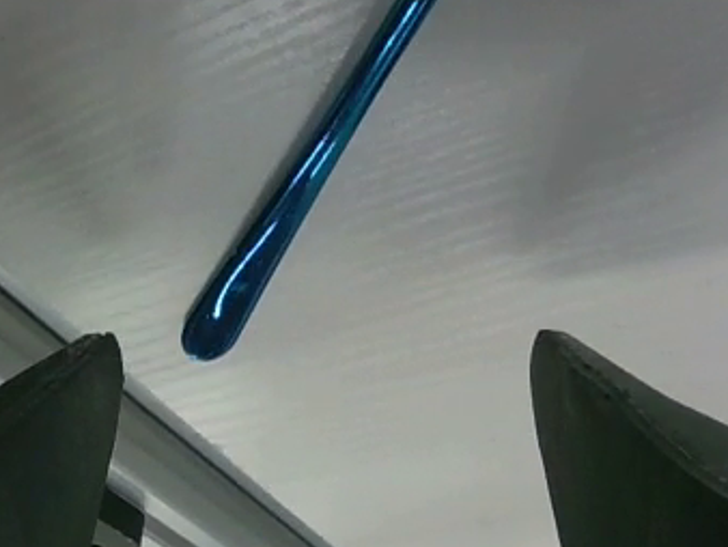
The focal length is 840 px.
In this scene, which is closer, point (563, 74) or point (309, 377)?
point (563, 74)

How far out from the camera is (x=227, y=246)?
0.154 meters

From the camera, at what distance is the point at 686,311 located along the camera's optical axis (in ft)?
0.561

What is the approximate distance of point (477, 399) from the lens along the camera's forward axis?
19.7 centimetres

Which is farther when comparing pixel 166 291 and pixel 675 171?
pixel 166 291

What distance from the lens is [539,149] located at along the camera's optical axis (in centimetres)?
13.7

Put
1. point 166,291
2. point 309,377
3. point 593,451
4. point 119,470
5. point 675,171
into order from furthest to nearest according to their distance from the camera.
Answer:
point 119,470
point 309,377
point 166,291
point 675,171
point 593,451

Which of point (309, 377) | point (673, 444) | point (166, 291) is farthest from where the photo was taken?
point (309, 377)

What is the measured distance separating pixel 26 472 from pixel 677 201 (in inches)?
4.38

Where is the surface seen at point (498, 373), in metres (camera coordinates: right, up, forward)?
(0.029, -0.022, 0.188)

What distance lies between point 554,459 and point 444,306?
0.140 ft

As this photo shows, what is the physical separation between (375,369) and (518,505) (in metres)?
0.081

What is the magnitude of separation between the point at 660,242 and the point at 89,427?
103 millimetres

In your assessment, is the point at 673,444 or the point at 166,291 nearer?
the point at 673,444

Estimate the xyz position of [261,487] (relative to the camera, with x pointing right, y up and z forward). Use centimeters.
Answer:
(-2.9, -6.0, 23.5)

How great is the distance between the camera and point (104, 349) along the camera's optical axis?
13.7cm

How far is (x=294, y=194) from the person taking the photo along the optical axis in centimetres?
14.2

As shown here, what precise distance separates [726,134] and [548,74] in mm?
32

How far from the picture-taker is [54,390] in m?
0.113

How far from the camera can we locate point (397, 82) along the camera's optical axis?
0.126 metres

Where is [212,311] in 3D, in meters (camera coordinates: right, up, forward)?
(-0.030, -0.007, 0.167)

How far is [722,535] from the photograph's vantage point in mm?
79

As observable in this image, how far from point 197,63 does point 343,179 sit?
3.2cm
